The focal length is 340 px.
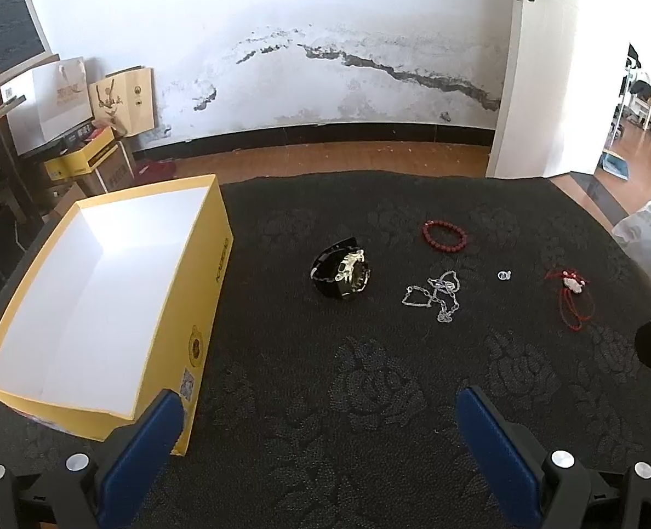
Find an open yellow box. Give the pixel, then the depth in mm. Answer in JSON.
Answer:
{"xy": [205, 290], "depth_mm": 344}

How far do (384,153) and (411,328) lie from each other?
1.399 meters

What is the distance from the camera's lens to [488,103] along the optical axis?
4.962 ft

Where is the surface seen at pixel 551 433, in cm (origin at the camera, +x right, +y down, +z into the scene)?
(23.3, 16.4, 25.2)

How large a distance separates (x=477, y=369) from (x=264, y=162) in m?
1.468

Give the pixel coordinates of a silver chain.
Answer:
(435,294)

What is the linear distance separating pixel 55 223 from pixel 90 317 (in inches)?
14.56

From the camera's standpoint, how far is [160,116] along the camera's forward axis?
59.01 inches

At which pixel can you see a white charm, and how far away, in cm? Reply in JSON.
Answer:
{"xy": [574, 284], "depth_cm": 38.0}

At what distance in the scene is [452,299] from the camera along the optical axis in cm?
38.1

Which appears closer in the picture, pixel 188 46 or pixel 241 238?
pixel 241 238

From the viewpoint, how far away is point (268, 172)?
1497 mm

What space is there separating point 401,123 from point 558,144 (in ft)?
2.712

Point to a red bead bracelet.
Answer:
(445,233)

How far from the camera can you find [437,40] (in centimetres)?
130.0

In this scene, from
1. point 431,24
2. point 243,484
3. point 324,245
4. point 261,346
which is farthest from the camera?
point 431,24

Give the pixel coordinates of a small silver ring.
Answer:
[503,275]

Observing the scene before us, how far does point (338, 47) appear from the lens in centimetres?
134.4

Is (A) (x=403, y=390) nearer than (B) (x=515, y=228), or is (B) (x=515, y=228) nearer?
(A) (x=403, y=390)

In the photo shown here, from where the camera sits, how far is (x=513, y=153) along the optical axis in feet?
3.938

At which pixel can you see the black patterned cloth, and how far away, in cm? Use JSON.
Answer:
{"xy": [370, 410], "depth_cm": 29.1}

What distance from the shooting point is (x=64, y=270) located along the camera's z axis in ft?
1.210

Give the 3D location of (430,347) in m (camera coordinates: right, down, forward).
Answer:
(0.112, 0.086, 0.336)
